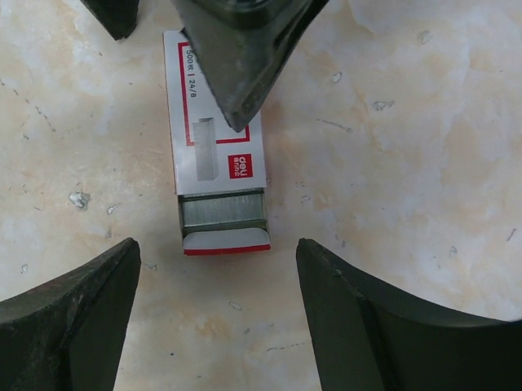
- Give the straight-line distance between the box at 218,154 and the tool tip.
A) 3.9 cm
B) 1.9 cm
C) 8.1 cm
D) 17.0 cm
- A)
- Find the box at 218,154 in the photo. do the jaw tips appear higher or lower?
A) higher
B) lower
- B)
